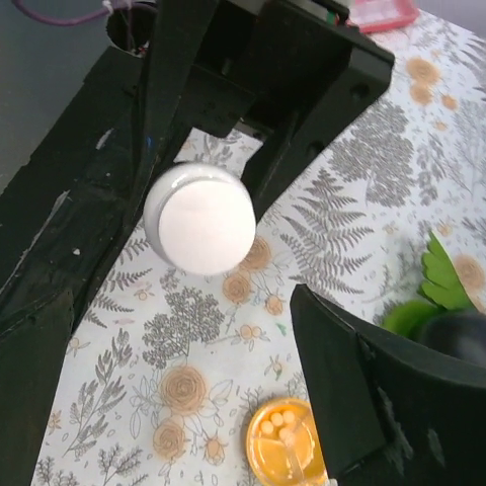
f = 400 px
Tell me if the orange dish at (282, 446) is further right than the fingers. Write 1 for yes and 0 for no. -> 1
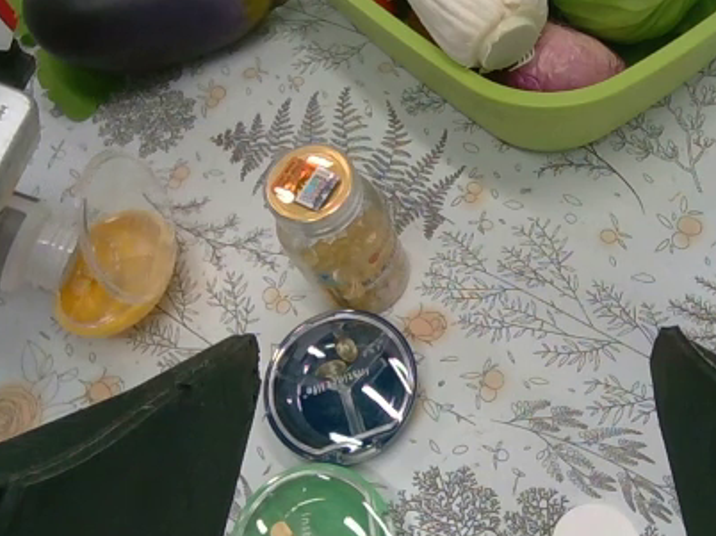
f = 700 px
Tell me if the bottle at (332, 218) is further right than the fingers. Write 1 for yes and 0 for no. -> 0
